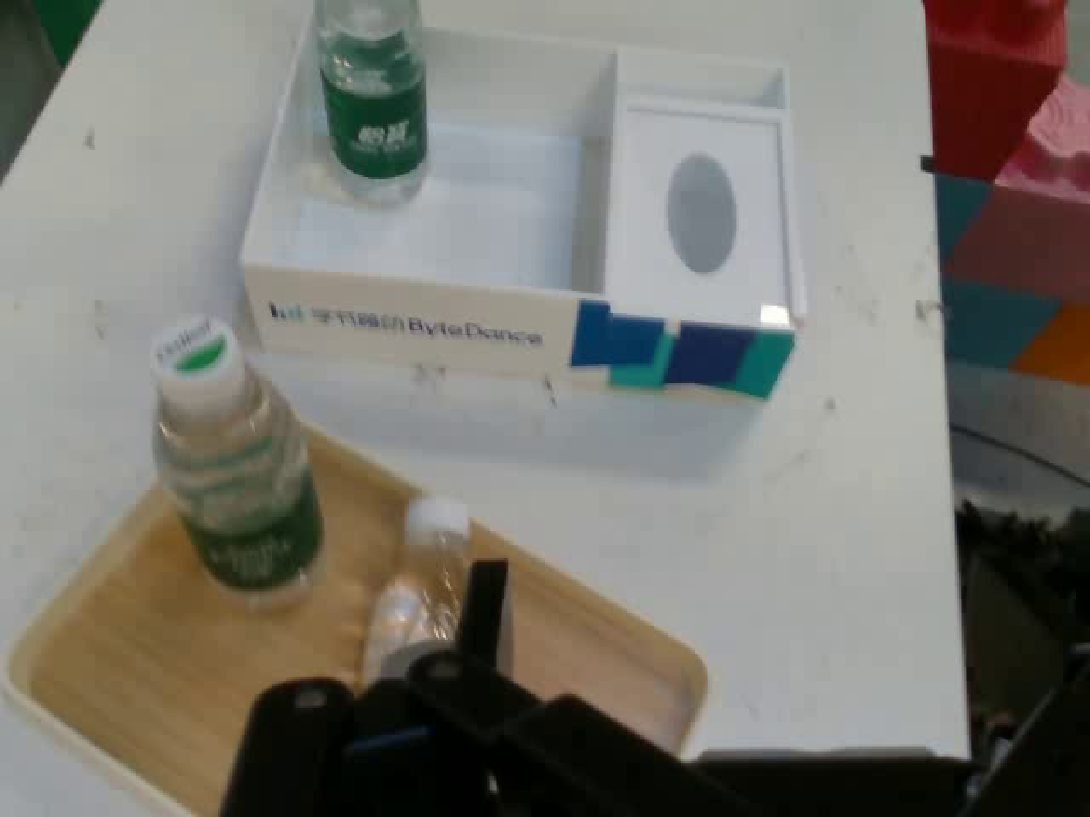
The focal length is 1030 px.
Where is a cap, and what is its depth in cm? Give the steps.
Position in the image: (198, 365)
Edge pixels: (182, 321), (215, 412)
Size in pixels = sqrt((215 - 182)^2 + (412 - 321)^2) = 97 px
Real size ≈ 3.6 cm
Distance = focal length * real size / size in pixels = 1030 * 3.6 / 97 = 38.2 cm
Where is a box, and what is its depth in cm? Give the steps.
Position in the image: (600, 234)
Edge pixels: (261, 180), (795, 233)
Size in pixels = sqrt((795 - 261)^2 + (233 - 180)^2) = 537 px
Real size ≈ 29.5 cm
Distance = focal length * real size / size in pixels = 1030 * 29.5 / 537 = 56.6 cm
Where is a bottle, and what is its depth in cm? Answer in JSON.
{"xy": [232, 463], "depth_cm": 40.8}
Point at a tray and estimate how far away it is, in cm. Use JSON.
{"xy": [145, 668], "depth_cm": 50.3}
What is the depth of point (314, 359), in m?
0.60
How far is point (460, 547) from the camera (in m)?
0.51
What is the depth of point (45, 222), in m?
0.64
